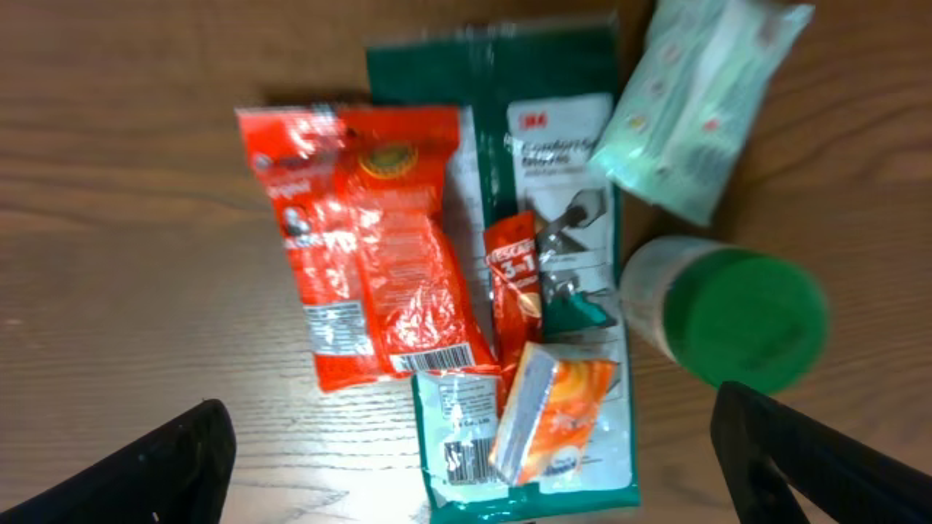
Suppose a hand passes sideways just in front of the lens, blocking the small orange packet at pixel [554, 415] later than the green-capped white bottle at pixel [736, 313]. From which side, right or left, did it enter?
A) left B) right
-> B
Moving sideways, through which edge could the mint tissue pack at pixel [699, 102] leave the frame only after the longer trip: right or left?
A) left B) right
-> A
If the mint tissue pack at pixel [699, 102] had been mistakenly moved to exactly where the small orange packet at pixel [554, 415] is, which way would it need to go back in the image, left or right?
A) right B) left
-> A
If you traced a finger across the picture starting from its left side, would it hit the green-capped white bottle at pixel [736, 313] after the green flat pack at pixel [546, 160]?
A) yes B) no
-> A
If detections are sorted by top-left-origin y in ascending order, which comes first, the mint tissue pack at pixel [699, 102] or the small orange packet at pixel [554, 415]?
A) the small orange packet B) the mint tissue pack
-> B
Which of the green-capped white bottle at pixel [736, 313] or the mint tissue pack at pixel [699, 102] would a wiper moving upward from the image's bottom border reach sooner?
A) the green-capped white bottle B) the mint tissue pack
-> A
